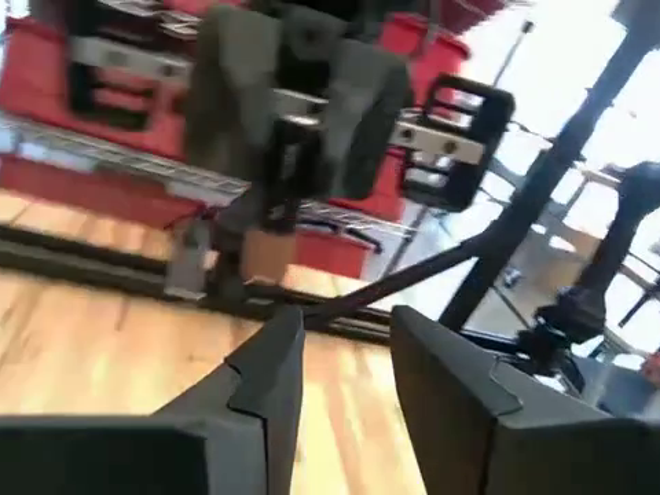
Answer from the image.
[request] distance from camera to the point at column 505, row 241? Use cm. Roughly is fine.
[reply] 63
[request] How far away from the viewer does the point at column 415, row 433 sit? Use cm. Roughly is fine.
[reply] 9
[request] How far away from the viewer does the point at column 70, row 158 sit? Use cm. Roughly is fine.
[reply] 108
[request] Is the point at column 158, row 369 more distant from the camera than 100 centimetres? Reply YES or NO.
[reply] NO.
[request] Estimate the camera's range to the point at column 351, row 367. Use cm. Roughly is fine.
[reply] 62
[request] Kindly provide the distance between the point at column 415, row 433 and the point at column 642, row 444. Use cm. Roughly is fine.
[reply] 6
